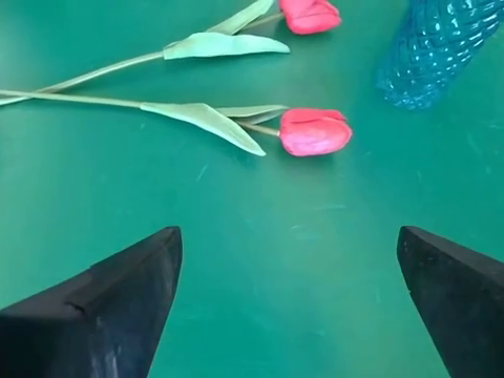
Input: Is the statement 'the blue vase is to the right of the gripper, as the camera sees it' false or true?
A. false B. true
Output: B
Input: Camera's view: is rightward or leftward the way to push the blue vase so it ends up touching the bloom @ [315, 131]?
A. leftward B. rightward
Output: A
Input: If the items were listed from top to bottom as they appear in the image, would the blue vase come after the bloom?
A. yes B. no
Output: B
